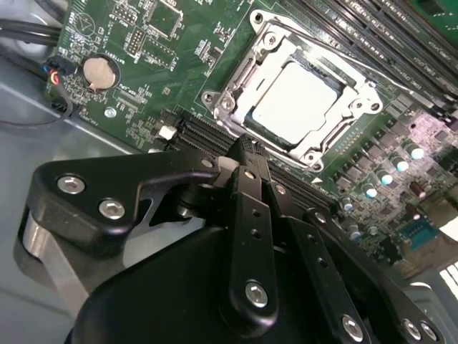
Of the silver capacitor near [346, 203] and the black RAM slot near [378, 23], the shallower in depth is the black RAM slot.
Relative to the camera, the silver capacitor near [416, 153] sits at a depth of 19.1 centimetres.
